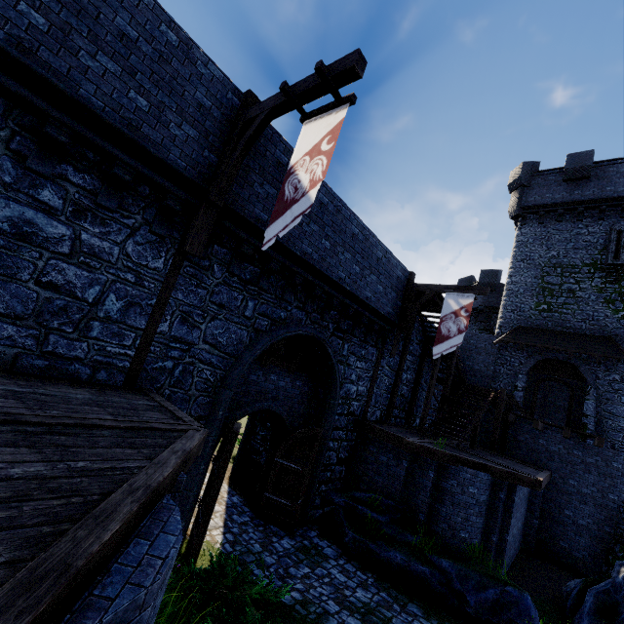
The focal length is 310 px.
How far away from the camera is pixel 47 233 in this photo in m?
5.29

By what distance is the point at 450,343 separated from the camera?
473 inches

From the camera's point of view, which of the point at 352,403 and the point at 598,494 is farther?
the point at 598,494

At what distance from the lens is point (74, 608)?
1901 mm

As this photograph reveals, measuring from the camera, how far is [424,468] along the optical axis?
11703 millimetres

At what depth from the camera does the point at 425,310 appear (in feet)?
51.4

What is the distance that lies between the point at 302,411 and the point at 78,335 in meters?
8.25

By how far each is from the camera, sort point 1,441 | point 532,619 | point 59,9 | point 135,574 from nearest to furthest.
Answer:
point 135,574, point 1,441, point 59,9, point 532,619

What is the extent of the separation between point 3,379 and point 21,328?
3.18 ft

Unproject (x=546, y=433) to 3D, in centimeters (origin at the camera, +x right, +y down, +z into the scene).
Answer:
(1306, 676, 1738)

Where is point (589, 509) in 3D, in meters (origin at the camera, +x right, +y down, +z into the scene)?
(13.75, 9.78, 15.46)

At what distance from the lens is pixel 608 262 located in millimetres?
18062

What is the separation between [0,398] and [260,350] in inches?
213

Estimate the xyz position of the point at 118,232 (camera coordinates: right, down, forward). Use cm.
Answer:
(-376, -154, 605)

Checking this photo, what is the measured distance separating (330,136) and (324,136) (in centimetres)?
16

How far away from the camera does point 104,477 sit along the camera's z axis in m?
2.89

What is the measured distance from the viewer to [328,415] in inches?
457

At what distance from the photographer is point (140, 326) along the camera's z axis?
257 inches

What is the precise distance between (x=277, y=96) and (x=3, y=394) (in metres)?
6.57

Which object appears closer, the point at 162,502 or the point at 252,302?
the point at 162,502

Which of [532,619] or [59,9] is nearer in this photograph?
[59,9]

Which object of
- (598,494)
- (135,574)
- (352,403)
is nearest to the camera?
(135,574)

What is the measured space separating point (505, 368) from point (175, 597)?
68.6ft
